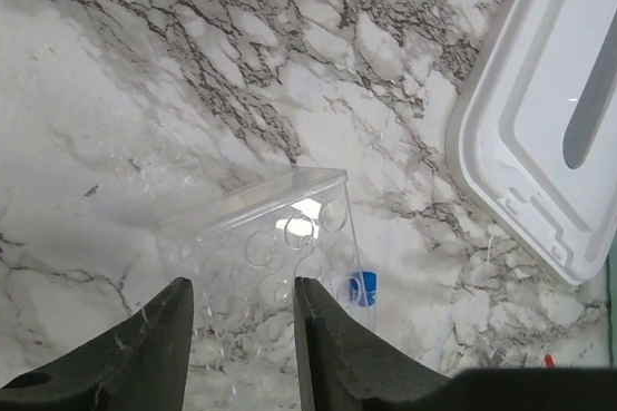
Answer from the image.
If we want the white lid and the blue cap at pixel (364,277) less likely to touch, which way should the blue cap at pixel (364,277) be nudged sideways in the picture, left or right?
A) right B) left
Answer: B)
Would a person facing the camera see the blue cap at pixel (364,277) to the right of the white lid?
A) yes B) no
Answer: A)
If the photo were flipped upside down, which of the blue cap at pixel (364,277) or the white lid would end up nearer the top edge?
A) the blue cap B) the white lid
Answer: A)
